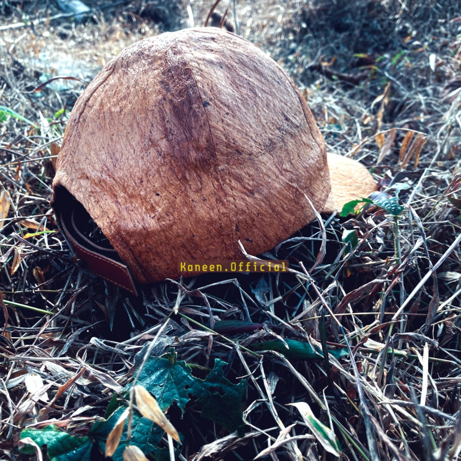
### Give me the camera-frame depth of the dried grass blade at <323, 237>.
35.8cm.

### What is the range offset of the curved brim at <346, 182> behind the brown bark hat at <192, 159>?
10.5cm.

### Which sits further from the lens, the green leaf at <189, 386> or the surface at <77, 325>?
The surface at <77, 325>.

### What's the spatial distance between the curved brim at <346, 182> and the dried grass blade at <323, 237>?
11.0cm.

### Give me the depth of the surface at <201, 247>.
36.1cm.

